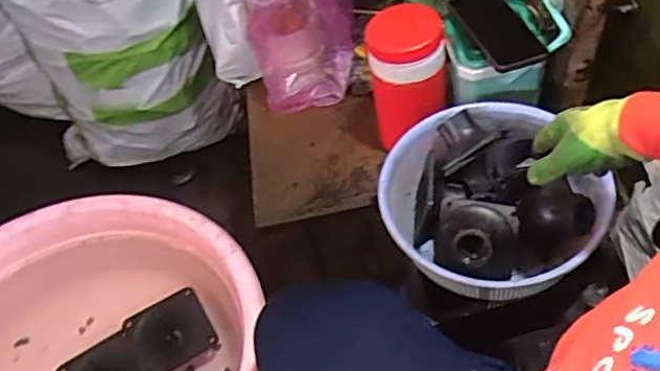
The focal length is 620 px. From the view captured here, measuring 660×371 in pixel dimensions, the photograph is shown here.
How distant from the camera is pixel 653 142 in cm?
49.6

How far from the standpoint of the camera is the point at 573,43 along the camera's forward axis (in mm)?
807

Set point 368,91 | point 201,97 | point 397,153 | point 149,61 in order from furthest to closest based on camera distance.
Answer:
point 201,97
point 149,61
point 368,91
point 397,153

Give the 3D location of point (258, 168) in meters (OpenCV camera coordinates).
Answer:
(-0.106, -0.025, 0.943)

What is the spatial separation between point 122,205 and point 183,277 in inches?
4.79

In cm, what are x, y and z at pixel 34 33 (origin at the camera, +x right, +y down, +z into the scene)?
(-56.1, -29.0, 124.4)

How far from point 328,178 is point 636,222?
540 millimetres

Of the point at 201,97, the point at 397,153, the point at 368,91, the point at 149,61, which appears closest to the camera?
the point at 397,153

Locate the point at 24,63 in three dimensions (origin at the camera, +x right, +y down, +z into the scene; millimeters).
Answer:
(-713, -288, 1530)

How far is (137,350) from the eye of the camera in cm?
75.8

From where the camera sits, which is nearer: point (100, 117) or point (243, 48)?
point (243, 48)

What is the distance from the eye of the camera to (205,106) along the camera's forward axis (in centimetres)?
143.5

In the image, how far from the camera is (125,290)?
834mm

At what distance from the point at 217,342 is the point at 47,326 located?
0.221 metres

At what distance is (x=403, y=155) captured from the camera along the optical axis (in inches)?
29.78

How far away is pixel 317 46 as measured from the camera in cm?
101.0

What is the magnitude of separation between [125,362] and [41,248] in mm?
182

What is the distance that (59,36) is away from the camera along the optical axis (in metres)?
1.219

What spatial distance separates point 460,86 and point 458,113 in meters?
0.099

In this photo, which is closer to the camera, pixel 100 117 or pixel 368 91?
pixel 368 91

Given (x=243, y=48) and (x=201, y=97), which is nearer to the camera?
(x=243, y=48)

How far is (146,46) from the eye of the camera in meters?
1.253

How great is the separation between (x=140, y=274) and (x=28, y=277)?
12.8 centimetres
